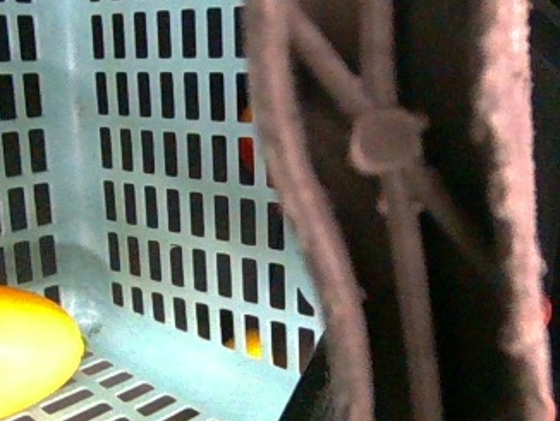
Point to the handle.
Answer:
[392,129]

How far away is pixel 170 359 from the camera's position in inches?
12.96

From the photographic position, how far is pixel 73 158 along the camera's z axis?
1.113 ft

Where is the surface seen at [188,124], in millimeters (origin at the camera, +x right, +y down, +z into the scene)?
(-39, -37, 294)

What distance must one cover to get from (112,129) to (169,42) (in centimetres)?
5.5

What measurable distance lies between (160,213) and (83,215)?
0.168 feet

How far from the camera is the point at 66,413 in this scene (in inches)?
11.98

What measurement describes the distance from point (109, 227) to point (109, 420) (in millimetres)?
95

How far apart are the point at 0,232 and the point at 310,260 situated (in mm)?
277

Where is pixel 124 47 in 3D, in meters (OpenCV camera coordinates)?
(-0.071, -0.075, 0.315)

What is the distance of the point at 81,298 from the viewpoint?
1.160 ft

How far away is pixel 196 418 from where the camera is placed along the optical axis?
0.979ft

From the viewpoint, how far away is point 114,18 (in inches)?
12.45

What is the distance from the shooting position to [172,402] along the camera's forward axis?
0.31m

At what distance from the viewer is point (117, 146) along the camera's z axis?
0.33 meters
